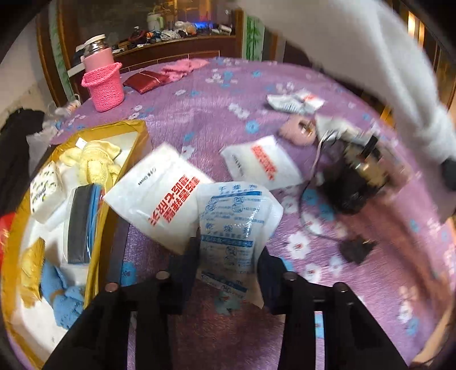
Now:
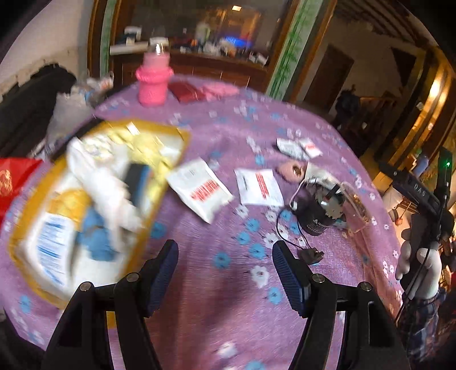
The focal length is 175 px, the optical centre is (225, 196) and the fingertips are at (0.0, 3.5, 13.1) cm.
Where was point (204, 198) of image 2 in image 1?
[173, 212]
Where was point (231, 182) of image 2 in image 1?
[217, 168]
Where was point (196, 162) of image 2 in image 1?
[158, 157]
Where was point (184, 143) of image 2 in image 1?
[138, 135]
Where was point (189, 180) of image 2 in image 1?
[146, 188]
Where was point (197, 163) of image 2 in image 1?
[159, 158]
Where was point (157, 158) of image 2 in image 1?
[104, 170]
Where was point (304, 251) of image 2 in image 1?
[347, 244]
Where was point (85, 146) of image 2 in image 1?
[35, 187]
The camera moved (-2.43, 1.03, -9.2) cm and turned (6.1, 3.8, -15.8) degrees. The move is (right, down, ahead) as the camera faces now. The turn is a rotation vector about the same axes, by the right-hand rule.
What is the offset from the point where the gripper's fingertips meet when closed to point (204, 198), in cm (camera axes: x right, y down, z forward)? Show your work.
Same point in image 1: (173, 212)
Lens distortion: small
Without the rotation = (173, 212) rotated by (-6.1, -3.8, 15.8) degrees = (154, 214)
Disparity in x = 154 − 204 = -50 px
Pixels from centre = 154 − 225 = -71 px
Depth = (focal length × move right − pixels from centre × move ahead) ÷ disparity = (175 × (-2.43) − (-71) × (-9.2)) ÷ (-50) = (-425.25 − 653.2) ÷ (-50) = -1078.45 ÷ (-50) = 21.6 cm
Right of the camera = (x − centre x) × depth ÷ focal length = (204 − 225) × 21.6 ÷ 175 = -2.6 cm
Down from the camera = (y − centre y) × depth ÷ focal length = (198 − 196) × 21.6 ÷ 175 = 0.2 cm
From the fingertips = (right, down, depth) − fingertips = (-2.6, 0.2, 21.6) − (0.0, 3.5, 13.1) = (-2.6, -3.3, 8.5) cm
Would the fingertips close on that exact spot? no
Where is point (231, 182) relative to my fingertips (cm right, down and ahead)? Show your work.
Same point in image 1: (217, 168)
Lens distortion: small
Without the rotation = (217, 168) rotated by (-6.1, -3.8, 15.8) degrees = (211, 184)
Disparity in x = 211 − 231 = -20 px
Pixels from centre = 211 − 225 = -14 px
Depth = (focal length × move right − pixels from centre × move ahead) ÷ disparity = (175 × (-2.43) − (-14) × (-9.2)) ÷ (-20) = (-425.25 − 128.8) ÷ (-20) = -554.05 ÷ (-20) = 27.7 cm
Right of the camera = (x − centre x) × depth ÷ focal length = (231 − 225) × 27.7 ÷ 175 = 0.9 cm
Down from the camera = (y − centre y) × depth ÷ focal length = (182 − 196) × 27.7 ÷ 175 = -2.2 cm
From the fingertips = (right, down, depth) − fingertips = (0.9, -2.2, 27.7) − (0.0, 3.5, 13.1) = (0.9, -5.7, 14.6) cm
Would the fingertips close on that exact spot? no
